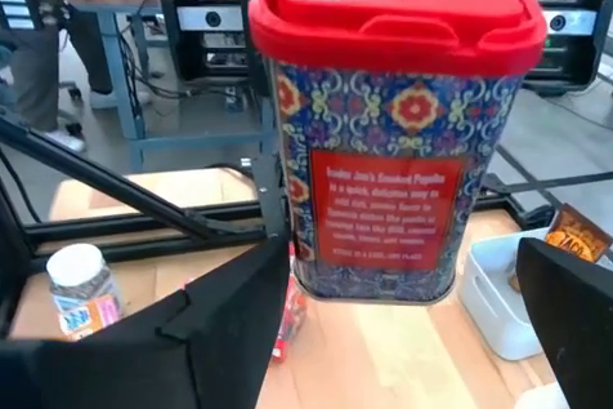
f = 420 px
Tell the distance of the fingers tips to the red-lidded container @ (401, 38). The fingertips are 0.06 metres from the red-lidded container @ (401, 38).
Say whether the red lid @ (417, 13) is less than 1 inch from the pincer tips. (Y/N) N
